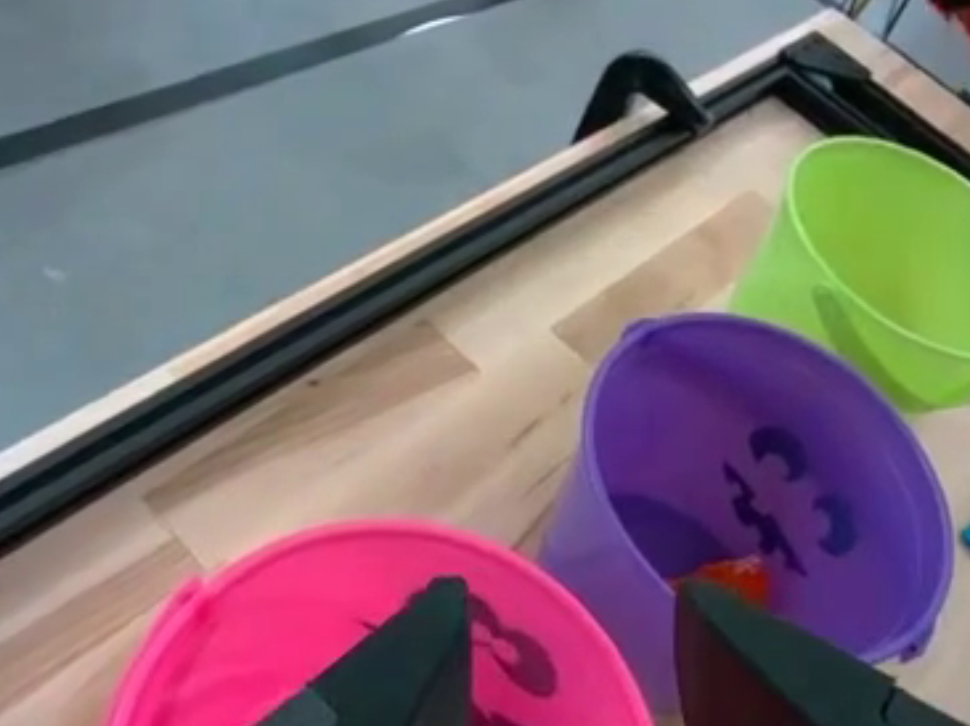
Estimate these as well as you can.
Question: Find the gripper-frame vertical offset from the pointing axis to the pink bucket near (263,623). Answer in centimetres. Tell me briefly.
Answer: Move 8.1 centimetres down.

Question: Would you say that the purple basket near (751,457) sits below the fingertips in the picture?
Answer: No.

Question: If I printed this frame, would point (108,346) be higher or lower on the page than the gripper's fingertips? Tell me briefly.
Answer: Point (108,346) is higher in the frame.

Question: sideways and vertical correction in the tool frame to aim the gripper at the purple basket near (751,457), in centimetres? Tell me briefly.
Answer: Go 10.4 centimetres right and 7.5 centimetres down.

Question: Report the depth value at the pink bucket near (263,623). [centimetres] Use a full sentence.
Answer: The distance between the lens and the pink bucket near (263,623) is 26.4 centimetres.

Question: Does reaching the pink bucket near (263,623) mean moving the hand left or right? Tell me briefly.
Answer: The pink bucket near (263,623) lies to the gripper's left.

